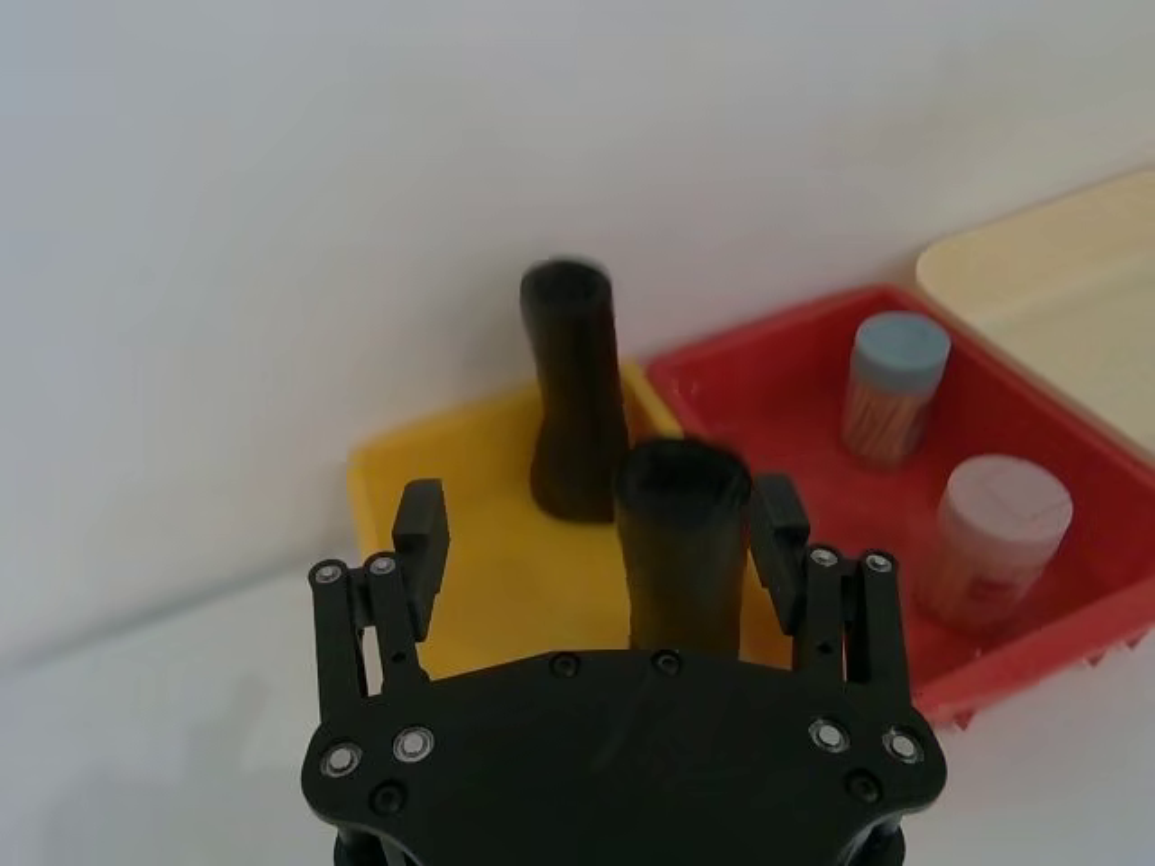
I'd like the real length of the pink-lidded jar seen at (1004, 509), please. A rough figure will do.
9 cm
Find the distance between the pink-lidded jar seen at (1004, 509) and the camera. A rough figure will do.
31 cm
